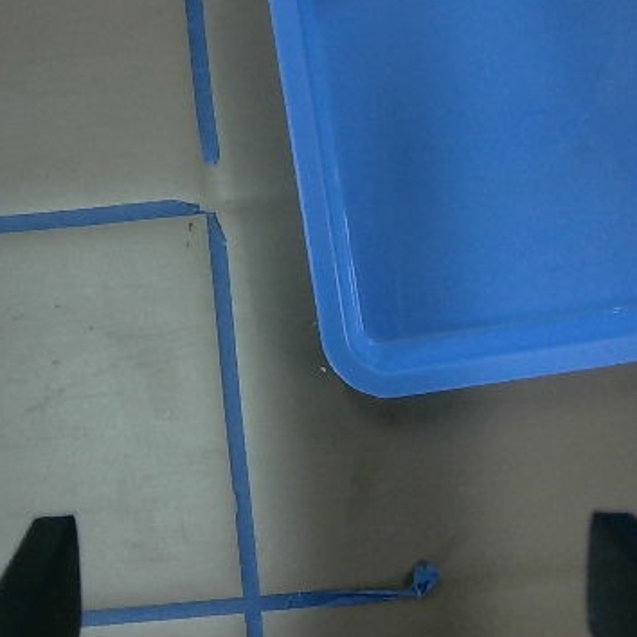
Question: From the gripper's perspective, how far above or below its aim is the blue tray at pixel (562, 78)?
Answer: Up: 4.2 in.

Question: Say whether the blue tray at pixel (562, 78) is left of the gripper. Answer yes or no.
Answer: No.

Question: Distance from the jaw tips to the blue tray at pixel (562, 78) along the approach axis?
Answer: 12.9 in.

